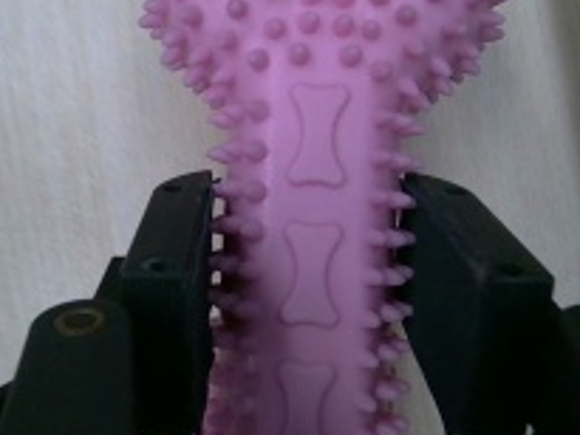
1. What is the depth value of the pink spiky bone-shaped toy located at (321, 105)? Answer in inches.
3.1
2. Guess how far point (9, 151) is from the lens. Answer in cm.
12.6
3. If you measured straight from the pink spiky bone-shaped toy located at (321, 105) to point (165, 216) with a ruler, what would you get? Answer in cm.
2.5
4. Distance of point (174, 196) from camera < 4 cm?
No
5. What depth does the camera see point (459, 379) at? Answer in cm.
7.7
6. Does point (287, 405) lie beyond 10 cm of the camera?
No
